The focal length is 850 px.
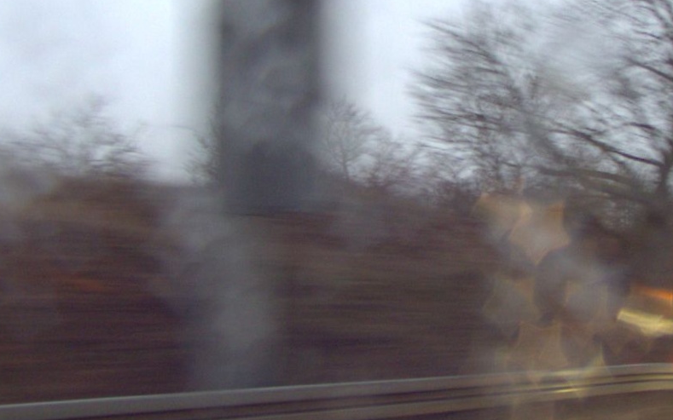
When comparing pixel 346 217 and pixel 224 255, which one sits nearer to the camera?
pixel 224 255

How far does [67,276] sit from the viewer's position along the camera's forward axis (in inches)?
336

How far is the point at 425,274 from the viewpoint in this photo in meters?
10.1

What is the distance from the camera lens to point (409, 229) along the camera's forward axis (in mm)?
16936

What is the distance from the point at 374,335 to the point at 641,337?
4147mm

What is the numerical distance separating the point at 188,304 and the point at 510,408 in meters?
3.44

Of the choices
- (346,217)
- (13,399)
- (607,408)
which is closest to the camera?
(13,399)

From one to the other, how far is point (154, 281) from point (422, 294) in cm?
302

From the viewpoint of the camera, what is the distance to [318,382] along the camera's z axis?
7.61 meters

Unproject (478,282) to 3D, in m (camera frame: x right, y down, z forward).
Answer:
(1.82, 0.89, 10.70)

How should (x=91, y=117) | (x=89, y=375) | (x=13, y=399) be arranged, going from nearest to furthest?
(x=13, y=399) → (x=89, y=375) → (x=91, y=117)

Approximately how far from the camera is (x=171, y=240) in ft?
32.2

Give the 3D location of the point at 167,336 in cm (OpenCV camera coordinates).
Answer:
(-155, 113, 786)

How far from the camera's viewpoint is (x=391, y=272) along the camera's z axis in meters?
10.1

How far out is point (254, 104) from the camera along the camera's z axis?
25.3 ft

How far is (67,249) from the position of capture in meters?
8.96

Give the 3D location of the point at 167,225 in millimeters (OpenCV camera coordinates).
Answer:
(-1993, 187, 10238)

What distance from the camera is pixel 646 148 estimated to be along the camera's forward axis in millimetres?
18964

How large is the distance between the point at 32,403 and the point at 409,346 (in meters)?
4.21

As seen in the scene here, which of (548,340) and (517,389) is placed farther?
(548,340)

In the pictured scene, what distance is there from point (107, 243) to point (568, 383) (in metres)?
5.16

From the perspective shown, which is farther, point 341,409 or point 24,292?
point 24,292

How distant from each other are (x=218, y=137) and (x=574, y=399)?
447 centimetres
